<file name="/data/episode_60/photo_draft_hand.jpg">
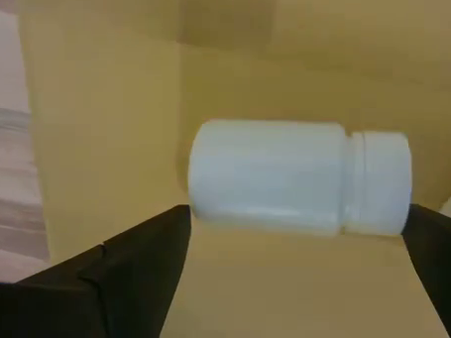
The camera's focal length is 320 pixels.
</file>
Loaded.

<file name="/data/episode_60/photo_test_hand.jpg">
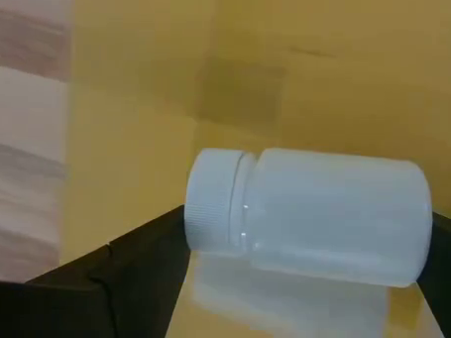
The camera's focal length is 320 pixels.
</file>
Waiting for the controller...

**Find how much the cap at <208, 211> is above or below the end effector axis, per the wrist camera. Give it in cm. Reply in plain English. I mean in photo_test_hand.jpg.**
Should be 1.0 centimetres up.

